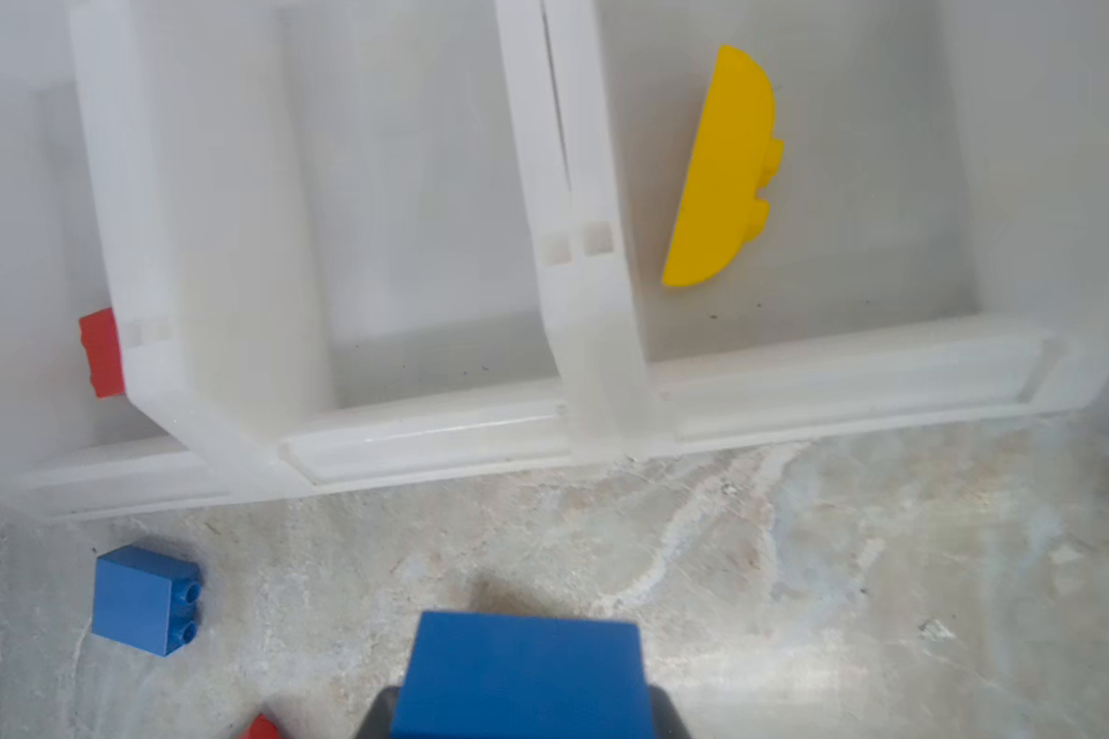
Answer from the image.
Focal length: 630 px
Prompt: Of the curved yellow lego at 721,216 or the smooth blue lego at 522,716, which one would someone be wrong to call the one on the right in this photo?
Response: the smooth blue lego

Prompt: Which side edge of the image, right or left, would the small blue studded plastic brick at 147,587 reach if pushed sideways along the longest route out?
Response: right

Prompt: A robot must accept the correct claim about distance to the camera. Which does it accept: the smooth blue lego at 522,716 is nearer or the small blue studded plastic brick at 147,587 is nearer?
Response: the smooth blue lego is nearer

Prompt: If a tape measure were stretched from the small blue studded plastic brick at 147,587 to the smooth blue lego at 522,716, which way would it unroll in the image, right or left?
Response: right

